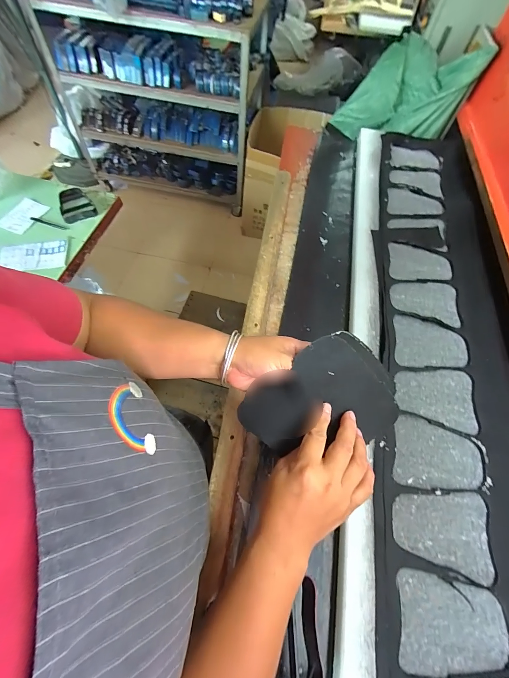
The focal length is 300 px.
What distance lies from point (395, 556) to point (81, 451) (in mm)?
430

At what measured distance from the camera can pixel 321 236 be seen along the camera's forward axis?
0.740 metres

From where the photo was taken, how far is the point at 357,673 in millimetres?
349

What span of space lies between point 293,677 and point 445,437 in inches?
15.05

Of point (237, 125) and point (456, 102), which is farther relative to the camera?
point (237, 125)

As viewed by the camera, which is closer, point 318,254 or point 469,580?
point 469,580

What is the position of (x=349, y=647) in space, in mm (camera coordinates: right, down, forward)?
(115, 373, 361)

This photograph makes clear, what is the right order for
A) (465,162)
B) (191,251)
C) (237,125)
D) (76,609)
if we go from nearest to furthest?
(76,609), (465,162), (237,125), (191,251)

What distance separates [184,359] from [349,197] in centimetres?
73.3

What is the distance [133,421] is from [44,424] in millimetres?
67

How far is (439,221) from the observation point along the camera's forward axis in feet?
2.424

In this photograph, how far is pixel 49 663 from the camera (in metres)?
0.145

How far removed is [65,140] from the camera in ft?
6.366

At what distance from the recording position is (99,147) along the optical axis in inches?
76.56

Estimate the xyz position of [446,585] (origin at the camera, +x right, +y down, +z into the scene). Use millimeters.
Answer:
(254, 327, 395)

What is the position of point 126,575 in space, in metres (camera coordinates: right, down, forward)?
(-0.084, 0.156, 0.197)

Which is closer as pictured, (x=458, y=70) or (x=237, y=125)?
(x=458, y=70)

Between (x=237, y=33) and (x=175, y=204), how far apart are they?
1020mm

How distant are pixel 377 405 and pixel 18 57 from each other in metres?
2.375

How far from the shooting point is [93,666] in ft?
0.546

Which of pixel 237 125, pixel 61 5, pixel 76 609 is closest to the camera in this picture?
pixel 76 609

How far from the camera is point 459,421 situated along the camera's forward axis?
1.652 feet

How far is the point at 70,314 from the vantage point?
298 mm
